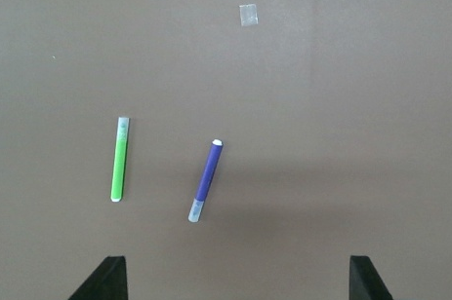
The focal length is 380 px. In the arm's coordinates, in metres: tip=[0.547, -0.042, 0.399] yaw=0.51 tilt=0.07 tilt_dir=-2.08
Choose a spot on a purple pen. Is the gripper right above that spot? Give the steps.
Purple pen: at (204, 181)
Going straight down, the gripper lands at: (272, 129)
Error right in the picture ≈ -0.104 m
Error up in the picture ≈ -0.078 m
Picture right, in the arm's axes = (cos(yaw), sin(yaw)) = (cos(0.51), sin(0.51)) = (0.873, 0.488)
Picture up, in the arm's axes = (-sin(yaw), cos(yaw)) = (-0.488, 0.873)
Move = error right × picture right + error up × picture up = -0.104 × (0.873, 0.488) + (-0.078) × (-0.488, 0.873) = (-0.053, -0.119) m
New position = tip + move = (0.547, -0.042) + (-0.053, -0.119) = (0.494, -0.161) m
Length of the move = √((-0.053)² + (-0.119)²) = 0.130 m
Lined up (within 0.02 m)? 0.130 ≥ 0.02, so no
